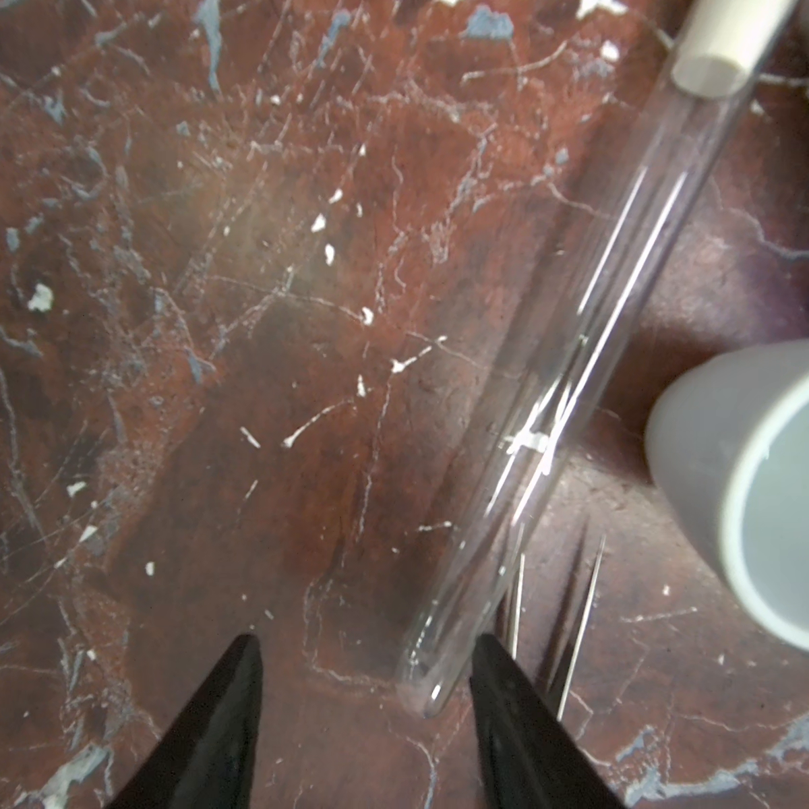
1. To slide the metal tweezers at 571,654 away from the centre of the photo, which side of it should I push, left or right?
Left.
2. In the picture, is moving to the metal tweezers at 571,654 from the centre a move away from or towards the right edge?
Towards.
